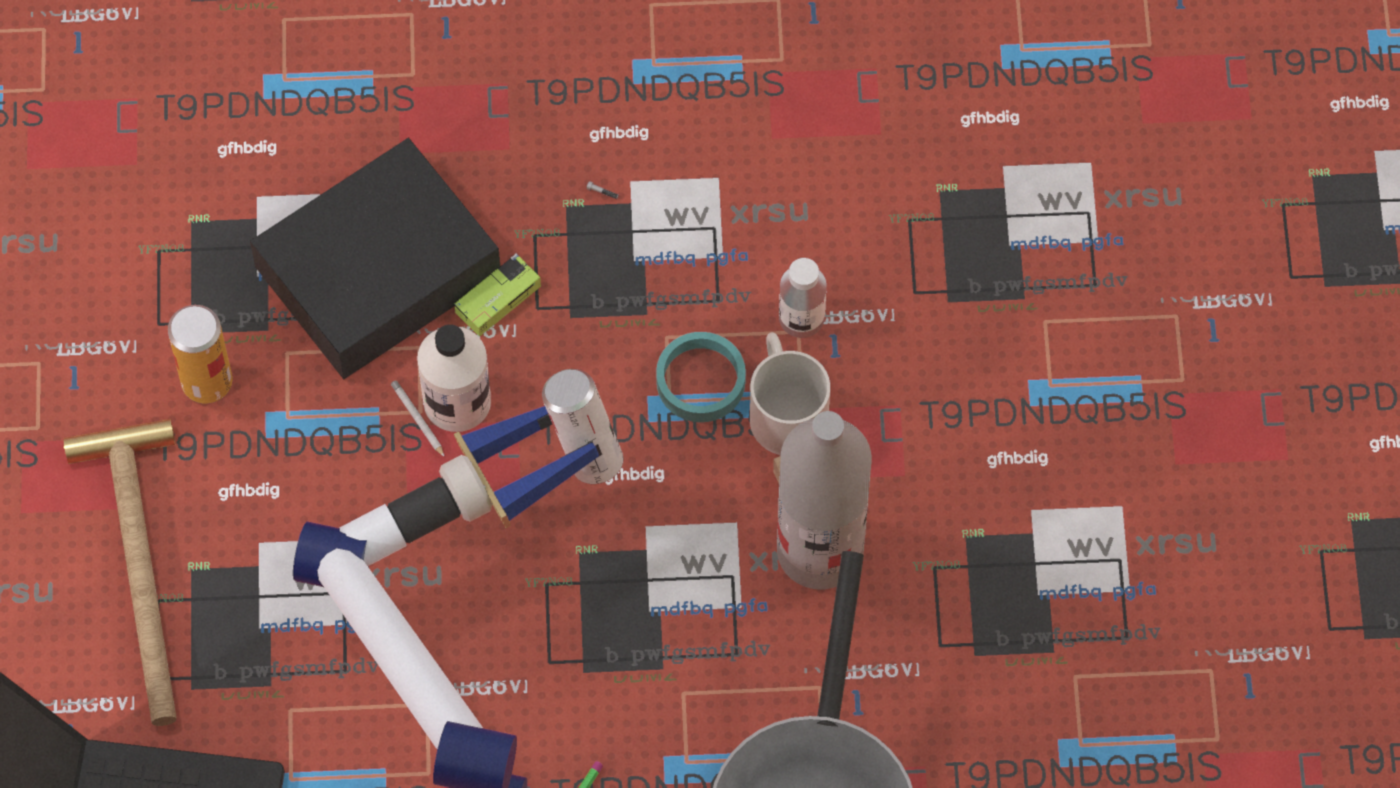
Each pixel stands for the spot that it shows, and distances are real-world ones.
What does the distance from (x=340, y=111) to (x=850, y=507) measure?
2.548ft

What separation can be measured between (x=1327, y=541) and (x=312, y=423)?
3.416ft

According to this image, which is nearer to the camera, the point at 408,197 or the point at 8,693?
the point at 8,693

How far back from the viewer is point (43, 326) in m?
4.687

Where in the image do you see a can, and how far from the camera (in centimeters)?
[200,354], 453.8 centimeters

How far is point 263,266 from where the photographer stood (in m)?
4.672

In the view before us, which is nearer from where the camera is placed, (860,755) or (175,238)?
(860,755)

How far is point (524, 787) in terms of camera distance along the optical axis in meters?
4.323

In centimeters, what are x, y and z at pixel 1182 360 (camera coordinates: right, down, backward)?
(49.8, -3.5, -467.0)

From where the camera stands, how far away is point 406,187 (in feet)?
15.351

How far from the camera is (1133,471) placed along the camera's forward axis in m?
4.620

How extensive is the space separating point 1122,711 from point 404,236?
88.0 centimetres

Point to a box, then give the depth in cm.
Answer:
(497, 295), 467.5 cm

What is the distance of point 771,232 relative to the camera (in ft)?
15.521

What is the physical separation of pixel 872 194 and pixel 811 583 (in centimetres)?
45.0

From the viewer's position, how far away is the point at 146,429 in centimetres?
461.0

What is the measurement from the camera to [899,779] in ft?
14.407

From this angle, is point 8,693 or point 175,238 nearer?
point 8,693

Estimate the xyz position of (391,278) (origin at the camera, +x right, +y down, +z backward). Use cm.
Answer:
(-31.6, -11.8, -463.6)
